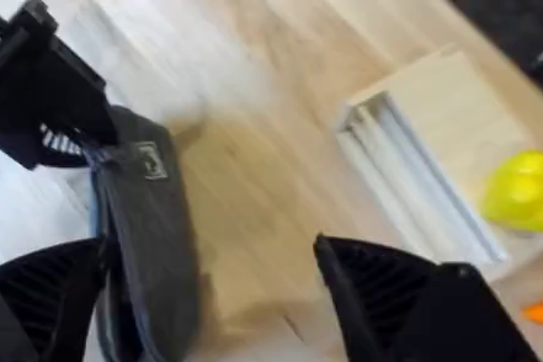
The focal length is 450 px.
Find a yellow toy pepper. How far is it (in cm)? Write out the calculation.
Location: (539, 195)
Edges: (537, 152), (537, 230)
Span in the image = 230 - 152 = 78 px
True span ≈ 5.6 cm
Depth = focal length · true span / span in the image = 450 · 5.6 / 78 = 32.3 cm
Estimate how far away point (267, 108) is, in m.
0.458
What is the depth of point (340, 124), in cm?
41.0
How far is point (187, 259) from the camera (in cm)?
40.5
